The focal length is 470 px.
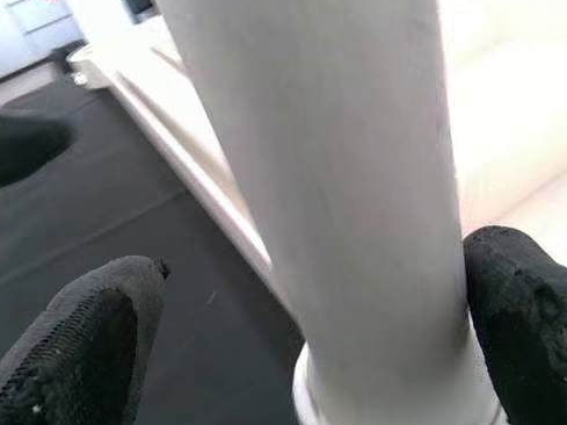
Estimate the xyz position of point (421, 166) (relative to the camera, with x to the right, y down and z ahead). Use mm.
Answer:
(20, -7, 69)

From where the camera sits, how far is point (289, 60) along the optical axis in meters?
0.059

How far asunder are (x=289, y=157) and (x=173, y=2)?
0.026 metres

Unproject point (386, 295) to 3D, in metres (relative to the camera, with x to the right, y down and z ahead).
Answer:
(0.017, 0.014, 0.078)

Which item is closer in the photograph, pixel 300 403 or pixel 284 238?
pixel 284 238

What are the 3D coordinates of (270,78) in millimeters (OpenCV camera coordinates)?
(-2, -17, 60)

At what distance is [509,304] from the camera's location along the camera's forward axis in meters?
0.075

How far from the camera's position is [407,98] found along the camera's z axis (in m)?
0.064

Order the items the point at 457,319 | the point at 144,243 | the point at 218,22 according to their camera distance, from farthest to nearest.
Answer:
the point at 144,243 → the point at 457,319 → the point at 218,22

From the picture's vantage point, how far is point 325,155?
6.5cm

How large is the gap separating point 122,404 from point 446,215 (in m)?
0.060

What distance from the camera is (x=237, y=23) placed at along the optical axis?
0.192 ft

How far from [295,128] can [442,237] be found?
0.104 ft

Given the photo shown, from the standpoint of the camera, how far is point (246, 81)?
62 mm

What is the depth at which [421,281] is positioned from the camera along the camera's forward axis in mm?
78

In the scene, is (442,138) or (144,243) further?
(144,243)

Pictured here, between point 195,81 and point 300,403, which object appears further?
point 300,403

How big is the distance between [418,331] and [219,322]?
134 millimetres

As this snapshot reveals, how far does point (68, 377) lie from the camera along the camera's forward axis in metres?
0.062

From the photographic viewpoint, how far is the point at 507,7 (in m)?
0.287

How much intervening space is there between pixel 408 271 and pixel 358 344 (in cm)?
1.8

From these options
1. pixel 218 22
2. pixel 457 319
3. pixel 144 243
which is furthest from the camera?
pixel 144 243

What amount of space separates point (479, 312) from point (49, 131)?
0.532 ft
